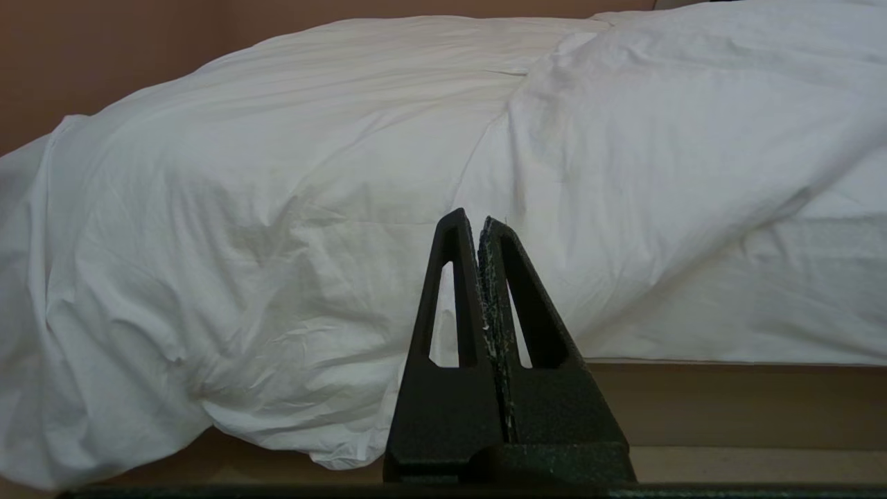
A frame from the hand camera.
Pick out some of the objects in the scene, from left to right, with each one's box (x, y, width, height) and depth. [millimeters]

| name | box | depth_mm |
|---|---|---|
| white duvet | [0, 0, 887, 488] | 535 |
| white bed sheet | [0, 18, 883, 469] | 535 |

